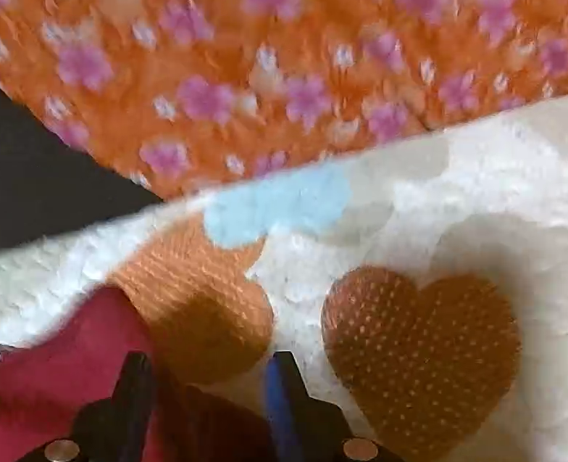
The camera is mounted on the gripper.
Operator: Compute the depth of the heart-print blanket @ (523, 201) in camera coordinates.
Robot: The depth is 22.1 cm.
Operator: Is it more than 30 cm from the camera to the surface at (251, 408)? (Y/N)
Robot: N
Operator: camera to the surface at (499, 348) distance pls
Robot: About 17.2 cm.
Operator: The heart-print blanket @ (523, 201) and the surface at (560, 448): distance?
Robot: ~12.9 cm
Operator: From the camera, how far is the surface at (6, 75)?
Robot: Maybe 20.9 cm.
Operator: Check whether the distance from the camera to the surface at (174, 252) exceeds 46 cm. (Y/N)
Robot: N
